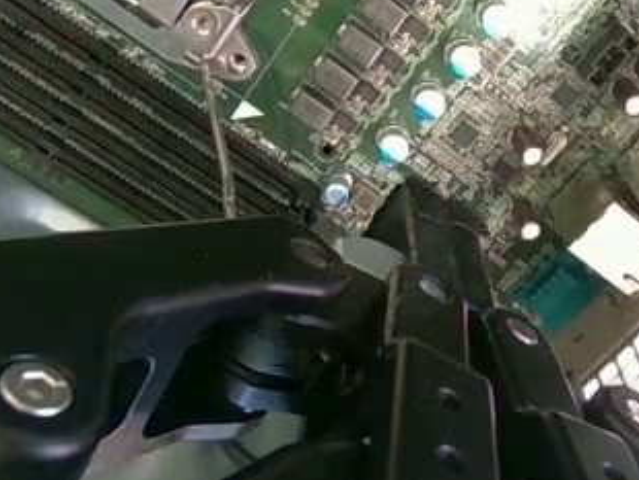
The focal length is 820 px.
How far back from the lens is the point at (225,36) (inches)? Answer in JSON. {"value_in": 8.2}
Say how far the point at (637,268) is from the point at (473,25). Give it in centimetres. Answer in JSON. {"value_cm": 7.4}
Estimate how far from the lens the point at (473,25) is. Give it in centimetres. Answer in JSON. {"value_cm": 20.5}
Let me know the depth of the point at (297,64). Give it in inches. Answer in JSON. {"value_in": 8.4}
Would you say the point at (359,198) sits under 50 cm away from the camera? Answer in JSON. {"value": true}
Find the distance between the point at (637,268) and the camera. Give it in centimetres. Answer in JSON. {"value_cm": 20.0}
